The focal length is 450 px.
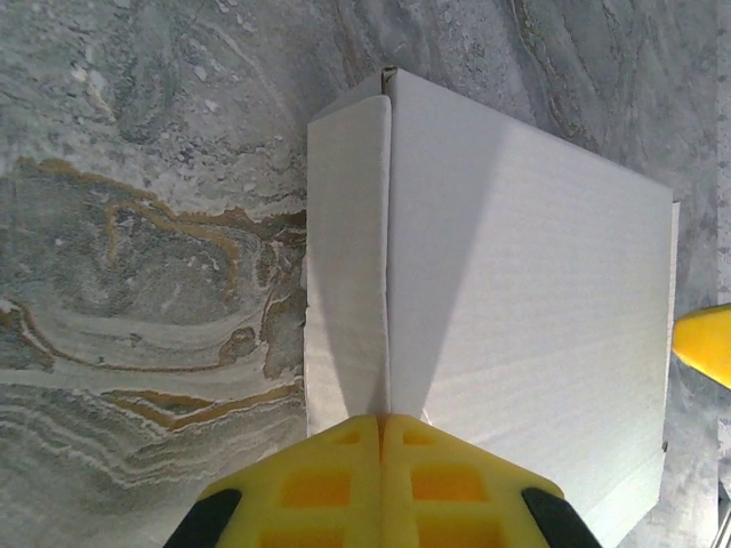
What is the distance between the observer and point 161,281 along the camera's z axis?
0.297 ft

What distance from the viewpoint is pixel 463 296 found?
0.106 m

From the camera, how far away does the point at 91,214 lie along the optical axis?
82 mm

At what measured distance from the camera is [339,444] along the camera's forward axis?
77 mm

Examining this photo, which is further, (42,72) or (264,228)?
(264,228)

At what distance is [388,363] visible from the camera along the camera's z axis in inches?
3.57

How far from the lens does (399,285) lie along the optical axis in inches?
3.60

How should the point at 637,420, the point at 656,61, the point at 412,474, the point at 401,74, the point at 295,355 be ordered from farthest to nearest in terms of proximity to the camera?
the point at 656,61
the point at 637,420
the point at 295,355
the point at 401,74
the point at 412,474

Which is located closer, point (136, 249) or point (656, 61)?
point (136, 249)

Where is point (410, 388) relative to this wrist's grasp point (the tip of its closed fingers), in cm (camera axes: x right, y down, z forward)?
(0.7, -1.1, 0.2)

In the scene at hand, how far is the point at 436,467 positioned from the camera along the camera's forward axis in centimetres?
7.0

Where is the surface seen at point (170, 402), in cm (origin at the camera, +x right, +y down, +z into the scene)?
(-4.1, 2.6, 9.2)

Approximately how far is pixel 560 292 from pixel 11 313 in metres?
0.136

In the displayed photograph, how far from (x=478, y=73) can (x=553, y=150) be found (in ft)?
0.184

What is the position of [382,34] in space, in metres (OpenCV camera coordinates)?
(0.003, -0.073, 0.135)

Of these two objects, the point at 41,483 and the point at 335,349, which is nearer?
the point at 41,483

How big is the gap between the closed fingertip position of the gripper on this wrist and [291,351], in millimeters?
33

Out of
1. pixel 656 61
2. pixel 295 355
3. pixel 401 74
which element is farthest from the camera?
pixel 656 61

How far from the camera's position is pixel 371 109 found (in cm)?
9.1

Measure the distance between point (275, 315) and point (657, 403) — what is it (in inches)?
7.85

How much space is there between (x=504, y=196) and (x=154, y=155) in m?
0.083

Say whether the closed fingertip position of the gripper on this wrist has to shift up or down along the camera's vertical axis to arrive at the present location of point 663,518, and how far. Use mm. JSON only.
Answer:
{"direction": "down", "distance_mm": 160}

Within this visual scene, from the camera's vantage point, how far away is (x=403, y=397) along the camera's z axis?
9.4 centimetres

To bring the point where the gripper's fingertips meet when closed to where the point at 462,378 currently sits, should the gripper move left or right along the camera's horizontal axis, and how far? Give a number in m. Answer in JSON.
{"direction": "right", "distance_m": 0.020}

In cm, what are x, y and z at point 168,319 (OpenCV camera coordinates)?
(-4.2, 0.9, 9.1)

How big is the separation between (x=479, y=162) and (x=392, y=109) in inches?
1.15

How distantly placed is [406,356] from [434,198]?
3.5 cm
